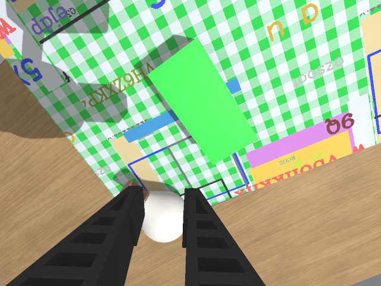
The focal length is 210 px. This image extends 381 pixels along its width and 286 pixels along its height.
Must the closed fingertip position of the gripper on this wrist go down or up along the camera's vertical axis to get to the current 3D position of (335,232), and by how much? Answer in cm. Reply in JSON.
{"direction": "down", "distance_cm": 10.5}

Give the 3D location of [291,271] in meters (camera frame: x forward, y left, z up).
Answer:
(0.346, -0.166, -0.211)

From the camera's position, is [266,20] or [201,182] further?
[201,182]

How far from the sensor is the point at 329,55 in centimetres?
21.1

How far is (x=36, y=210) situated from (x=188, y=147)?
23.5 cm

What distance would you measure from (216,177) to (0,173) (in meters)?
0.278

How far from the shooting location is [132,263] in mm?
340

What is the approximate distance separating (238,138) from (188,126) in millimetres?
47

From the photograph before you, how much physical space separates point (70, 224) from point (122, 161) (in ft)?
0.448

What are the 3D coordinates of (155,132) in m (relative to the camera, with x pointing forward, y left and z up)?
(0.246, 0.041, 0.012)

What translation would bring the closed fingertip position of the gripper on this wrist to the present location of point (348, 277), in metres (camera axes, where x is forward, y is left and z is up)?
(0.257, -0.277, -0.198)

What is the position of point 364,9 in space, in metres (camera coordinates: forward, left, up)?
(0.195, -0.161, 0.123)

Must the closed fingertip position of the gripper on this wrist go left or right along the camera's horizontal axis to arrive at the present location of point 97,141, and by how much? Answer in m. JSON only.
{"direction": "left", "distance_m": 0.099}

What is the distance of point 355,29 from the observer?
0.201m

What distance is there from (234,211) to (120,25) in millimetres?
262

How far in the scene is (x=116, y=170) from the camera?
0.877 ft

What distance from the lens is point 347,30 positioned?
0.662 feet

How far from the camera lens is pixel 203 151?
201 mm

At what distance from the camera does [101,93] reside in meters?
0.228

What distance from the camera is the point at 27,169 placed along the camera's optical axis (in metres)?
0.268

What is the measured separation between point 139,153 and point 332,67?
0.754 feet

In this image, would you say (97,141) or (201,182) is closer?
(97,141)

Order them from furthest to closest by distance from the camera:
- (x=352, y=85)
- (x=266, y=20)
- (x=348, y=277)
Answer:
(x=348, y=277)
(x=352, y=85)
(x=266, y=20)

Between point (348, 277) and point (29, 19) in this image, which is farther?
point (348, 277)

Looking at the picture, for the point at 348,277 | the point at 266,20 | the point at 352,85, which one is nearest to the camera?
the point at 266,20

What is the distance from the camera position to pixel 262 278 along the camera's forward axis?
0.354 metres

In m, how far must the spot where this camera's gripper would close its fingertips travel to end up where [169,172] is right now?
0.175
